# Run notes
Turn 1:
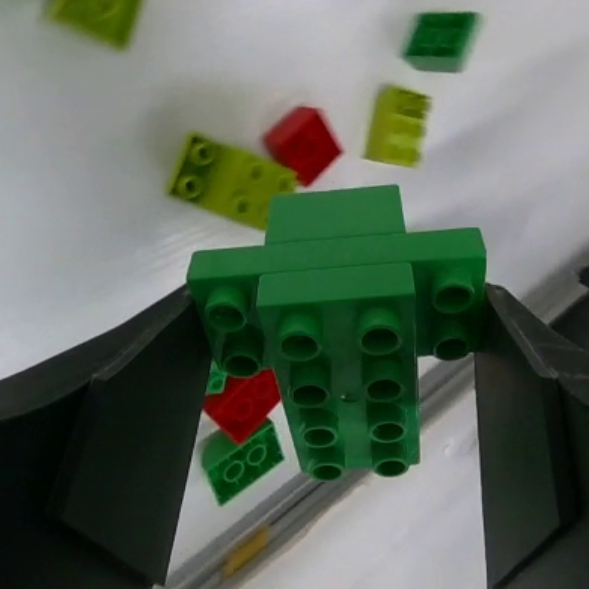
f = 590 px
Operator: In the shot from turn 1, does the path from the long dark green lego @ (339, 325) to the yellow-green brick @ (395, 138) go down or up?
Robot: Up.
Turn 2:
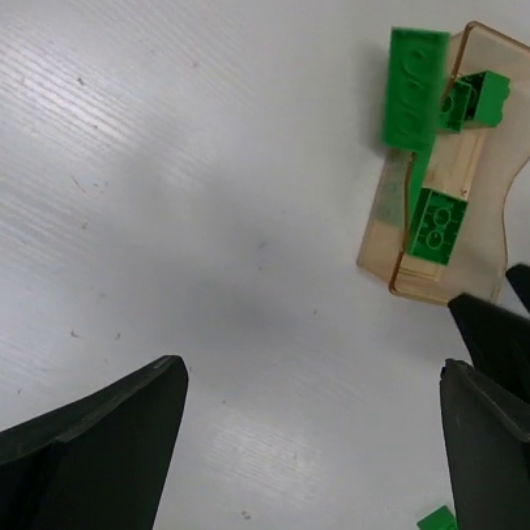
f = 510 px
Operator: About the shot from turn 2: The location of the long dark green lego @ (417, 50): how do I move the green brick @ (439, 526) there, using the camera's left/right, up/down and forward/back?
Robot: Left by 4.9cm, up by 33.3cm and back by 16.6cm.
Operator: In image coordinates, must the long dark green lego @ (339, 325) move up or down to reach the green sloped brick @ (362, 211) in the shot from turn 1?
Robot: Up.
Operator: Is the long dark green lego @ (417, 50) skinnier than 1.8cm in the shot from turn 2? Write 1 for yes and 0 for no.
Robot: 0
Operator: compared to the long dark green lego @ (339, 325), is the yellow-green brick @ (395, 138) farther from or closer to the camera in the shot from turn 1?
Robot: Farther.
